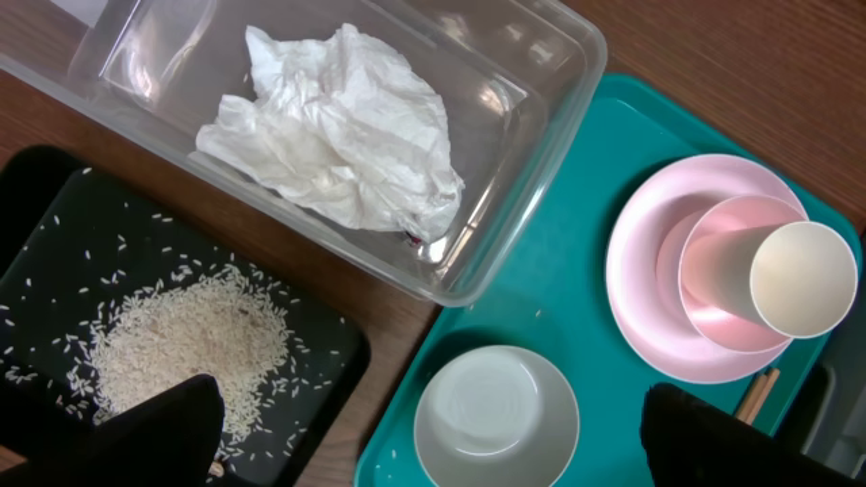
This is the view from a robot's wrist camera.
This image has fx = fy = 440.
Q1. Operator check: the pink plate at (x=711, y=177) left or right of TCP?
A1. right

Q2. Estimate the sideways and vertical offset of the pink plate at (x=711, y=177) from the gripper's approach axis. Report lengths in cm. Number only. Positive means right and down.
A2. [23.3, 3.9]

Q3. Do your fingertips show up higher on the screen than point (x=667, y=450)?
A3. yes

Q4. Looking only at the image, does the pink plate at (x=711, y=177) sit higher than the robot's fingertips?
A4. yes

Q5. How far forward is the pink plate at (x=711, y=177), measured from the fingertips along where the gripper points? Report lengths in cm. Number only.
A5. 28.5

